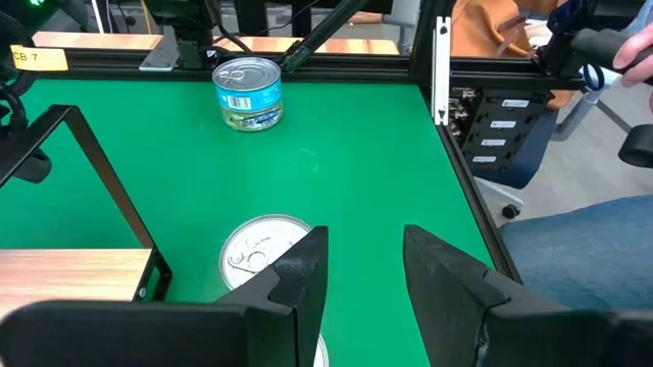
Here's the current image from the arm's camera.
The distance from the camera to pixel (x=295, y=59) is 19.8 in.
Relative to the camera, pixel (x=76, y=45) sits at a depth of 22.2 in.
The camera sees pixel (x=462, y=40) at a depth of 41.7 in.
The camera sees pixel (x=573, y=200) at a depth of 52.5 in.
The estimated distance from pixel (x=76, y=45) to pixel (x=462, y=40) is 40.3 in.
